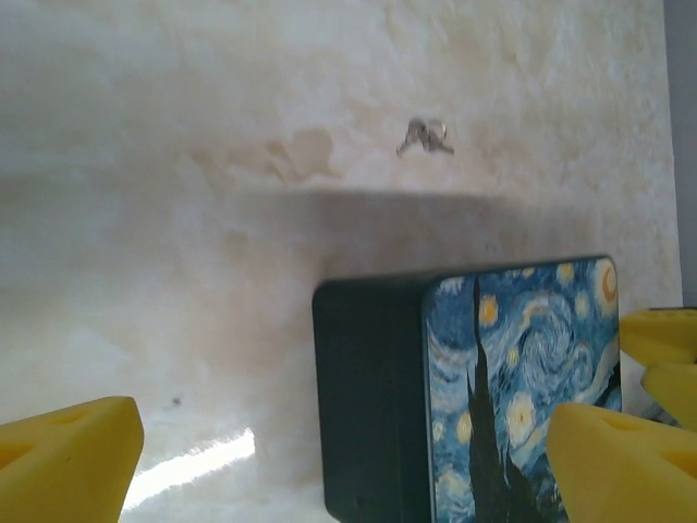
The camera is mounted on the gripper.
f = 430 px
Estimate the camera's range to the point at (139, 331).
~165 mm
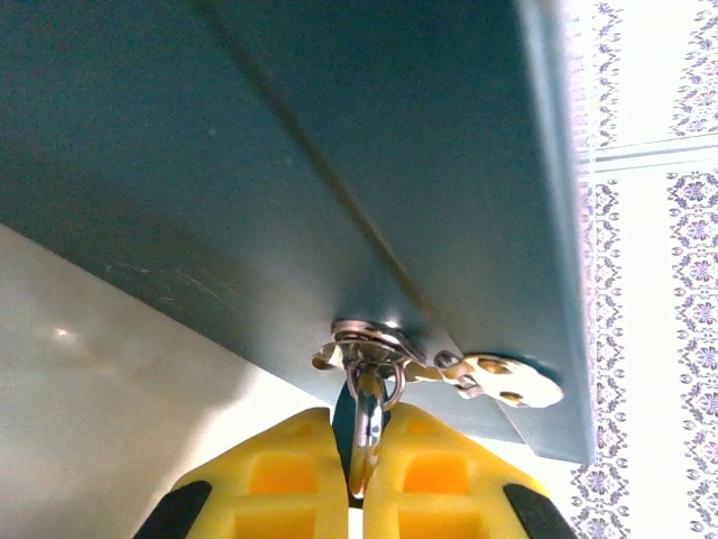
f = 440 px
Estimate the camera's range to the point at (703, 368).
~580 mm
